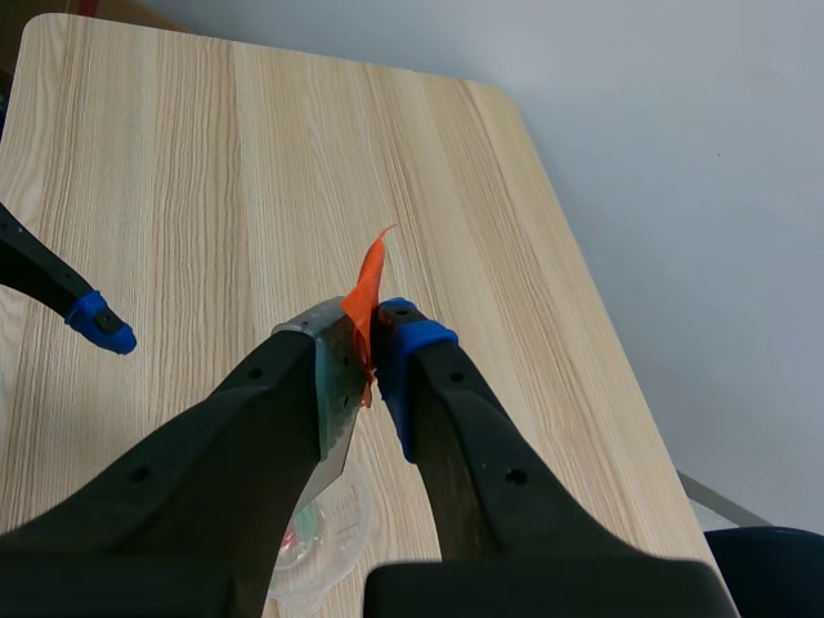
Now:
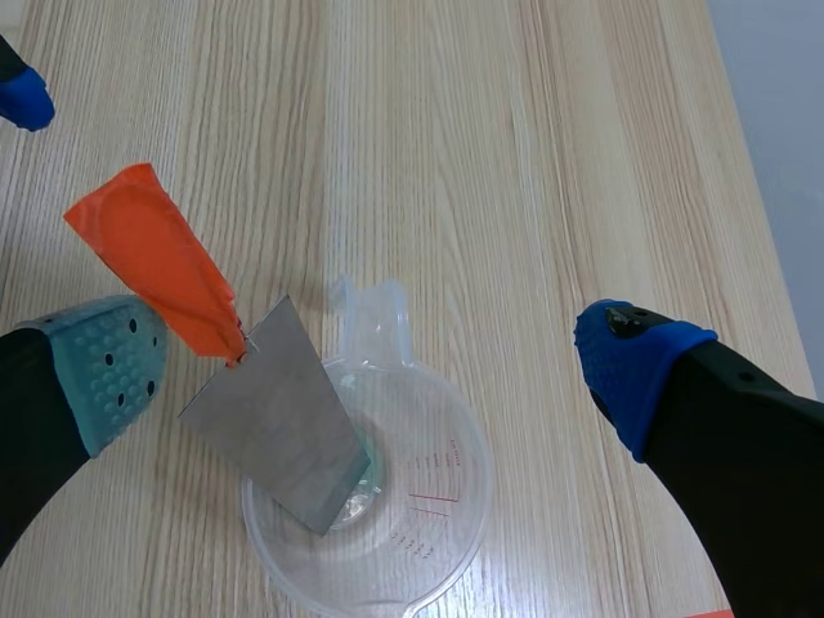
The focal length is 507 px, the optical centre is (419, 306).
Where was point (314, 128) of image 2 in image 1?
[243, 286]
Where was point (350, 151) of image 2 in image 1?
[271, 298]
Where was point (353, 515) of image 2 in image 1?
[299, 558]
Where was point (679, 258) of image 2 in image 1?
[529, 332]
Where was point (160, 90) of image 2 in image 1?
[131, 279]
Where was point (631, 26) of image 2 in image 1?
[474, 168]
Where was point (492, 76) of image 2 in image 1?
[371, 225]
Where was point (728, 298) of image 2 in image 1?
[572, 355]
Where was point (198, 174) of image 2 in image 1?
[164, 333]
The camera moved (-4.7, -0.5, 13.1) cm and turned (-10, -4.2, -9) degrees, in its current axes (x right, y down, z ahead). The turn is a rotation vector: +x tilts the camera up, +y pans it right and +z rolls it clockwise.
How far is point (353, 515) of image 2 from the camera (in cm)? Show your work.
Same point in image 1: (299, 558)
Lens distortion: small
Without the rotation = (299, 558) rotated by (10, 4.2, 9) degrees = (316, 436)
Parallax in y = 436 - 515 = -79 px
Pixels from centre = 436 - 306 = 130 px
Depth = (focal length × move down - pixels from centre × move ahead) / parallax = (507 × (-0.5) - 130 × 13.1) / (-79) = (-253.5 - 1703) / (-79) = -1956.5 / (-79) = 24.8 cm
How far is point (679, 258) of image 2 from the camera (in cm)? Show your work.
Same point in image 1: (529, 332)
Lens distortion: small
Without the rotation = (529, 332) rotated by (10, 4.2, 9) degrees = (570, 263)
Parallax in x = 570 - 679 = -109 px
Pixels from centre = 570 - 419 = 151 px
Depth = (focal length × move right - pixels from centre × move ahead) / parallax = (507 × (-4.7) - 151 × 13.1) / (-109) = (-2382.9 - 1978.1) / (-109) = -4361 / (-109) = 40.0 cm
